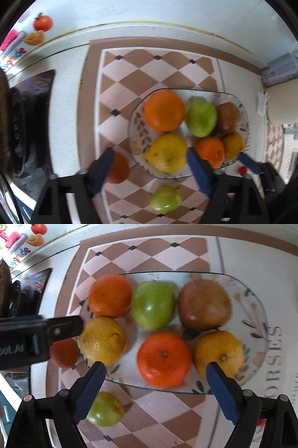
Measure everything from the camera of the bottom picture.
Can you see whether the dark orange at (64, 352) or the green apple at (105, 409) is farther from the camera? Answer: the dark orange
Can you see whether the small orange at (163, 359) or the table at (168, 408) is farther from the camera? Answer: the table
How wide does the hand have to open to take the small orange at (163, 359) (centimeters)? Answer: 5.9 centimeters
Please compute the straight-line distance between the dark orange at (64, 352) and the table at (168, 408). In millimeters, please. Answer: 176 millimeters
